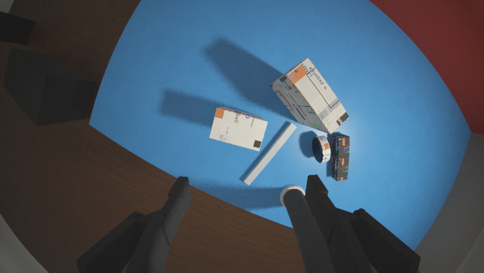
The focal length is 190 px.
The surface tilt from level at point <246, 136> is 0°.
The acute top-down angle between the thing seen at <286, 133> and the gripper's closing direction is 51°.
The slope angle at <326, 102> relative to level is 0°.
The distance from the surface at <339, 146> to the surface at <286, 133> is 7.4 in.
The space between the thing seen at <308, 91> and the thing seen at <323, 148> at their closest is 2.3 in.
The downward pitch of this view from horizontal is 80°.
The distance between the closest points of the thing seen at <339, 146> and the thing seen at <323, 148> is 1.6 in.
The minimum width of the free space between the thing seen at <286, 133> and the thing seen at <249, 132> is 2.5 in.
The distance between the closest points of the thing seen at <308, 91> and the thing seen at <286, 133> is 0.7 in.
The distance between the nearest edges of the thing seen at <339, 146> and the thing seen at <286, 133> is 5.6 in.
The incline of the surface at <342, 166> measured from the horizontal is 0°.
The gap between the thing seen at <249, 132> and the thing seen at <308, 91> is 3.4 in.
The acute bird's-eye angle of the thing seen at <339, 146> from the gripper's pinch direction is 86°.
